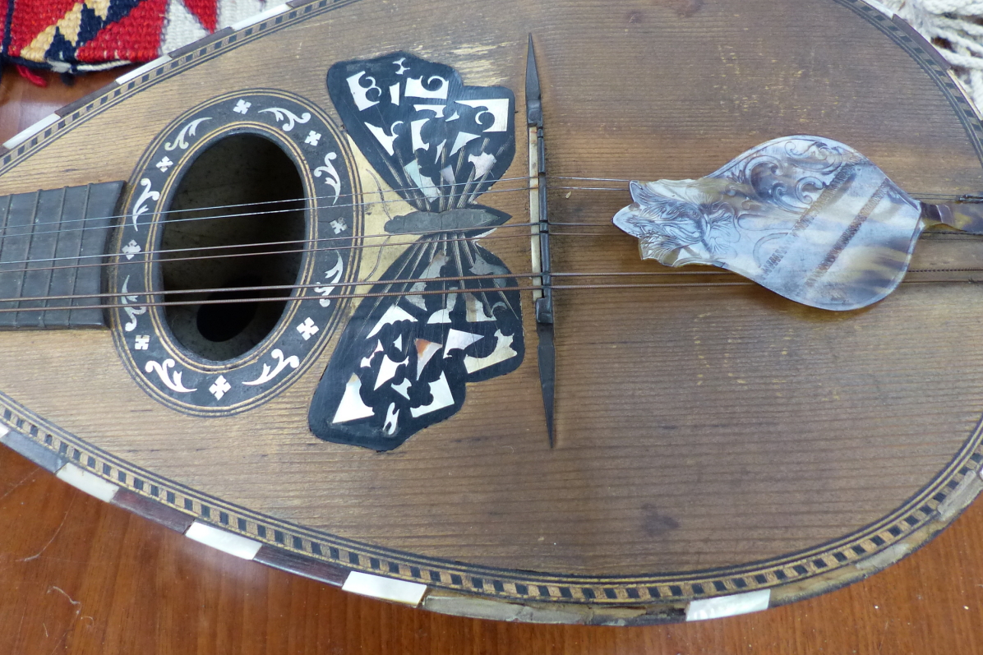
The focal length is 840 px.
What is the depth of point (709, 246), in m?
0.19
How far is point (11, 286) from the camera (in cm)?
21.1
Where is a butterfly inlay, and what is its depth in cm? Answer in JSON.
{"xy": [432, 274], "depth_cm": 19.6}
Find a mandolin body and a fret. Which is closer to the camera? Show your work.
Mandolin body: pixel (641, 370), depth: about 18.6 cm
Fret: pixel (66, 254), depth: about 21.2 cm
Comparison: 18.6 < 21.2
Closer to the camera: mandolin body
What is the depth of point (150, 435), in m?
0.20
